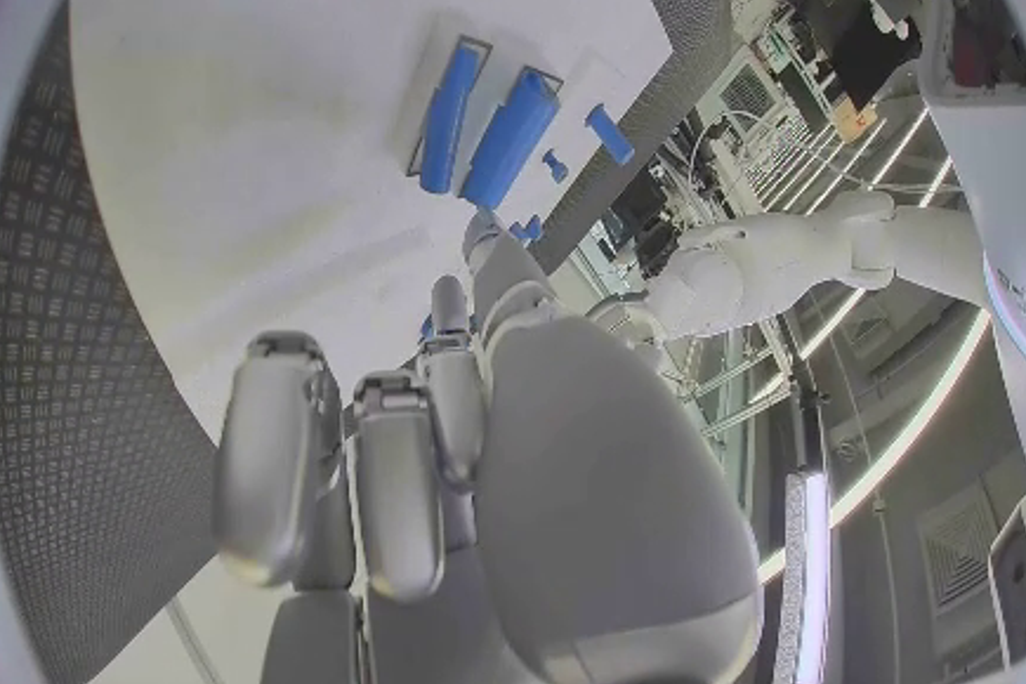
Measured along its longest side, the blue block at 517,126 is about 2.5 inches.
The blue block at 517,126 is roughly 0.9 inches across.
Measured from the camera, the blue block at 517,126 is 5.4 inches away.
